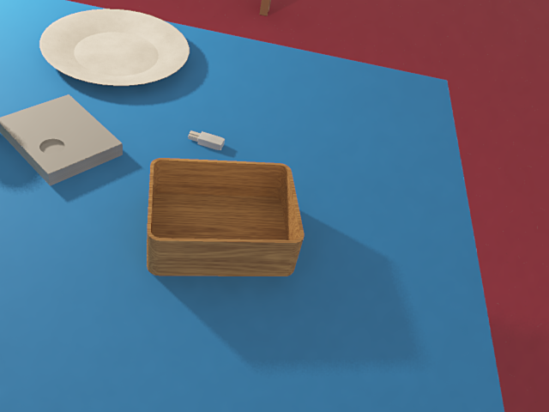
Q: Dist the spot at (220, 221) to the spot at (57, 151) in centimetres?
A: 23
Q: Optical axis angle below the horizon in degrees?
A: 44
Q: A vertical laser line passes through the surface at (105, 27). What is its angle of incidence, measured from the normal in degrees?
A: 18
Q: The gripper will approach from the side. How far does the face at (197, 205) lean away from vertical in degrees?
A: 90
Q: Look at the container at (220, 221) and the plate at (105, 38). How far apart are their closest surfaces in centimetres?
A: 21
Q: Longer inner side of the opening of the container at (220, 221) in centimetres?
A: 17
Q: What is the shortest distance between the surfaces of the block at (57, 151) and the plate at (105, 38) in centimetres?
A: 4
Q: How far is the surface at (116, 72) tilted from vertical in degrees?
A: 86
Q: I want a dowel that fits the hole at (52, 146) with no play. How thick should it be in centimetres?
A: 3
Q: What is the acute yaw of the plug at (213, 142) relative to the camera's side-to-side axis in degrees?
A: 15
